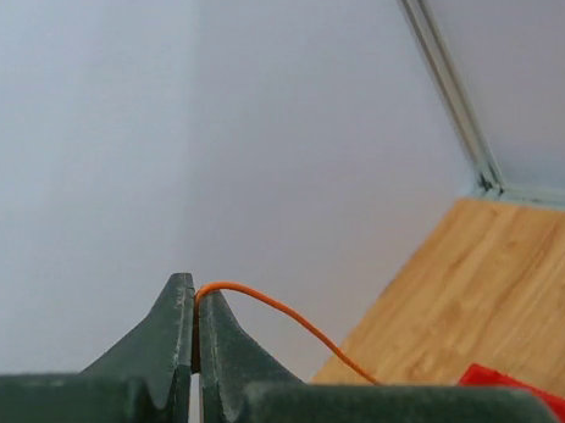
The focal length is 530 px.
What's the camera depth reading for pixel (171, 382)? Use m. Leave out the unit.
0.075
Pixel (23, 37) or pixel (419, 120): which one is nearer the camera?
pixel (23, 37)
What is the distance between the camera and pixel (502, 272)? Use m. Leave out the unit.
0.898
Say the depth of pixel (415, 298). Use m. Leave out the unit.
0.943
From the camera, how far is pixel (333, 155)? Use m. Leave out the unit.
0.873
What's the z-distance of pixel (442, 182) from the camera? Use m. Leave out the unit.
1.043
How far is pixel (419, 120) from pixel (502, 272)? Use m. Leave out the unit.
0.291
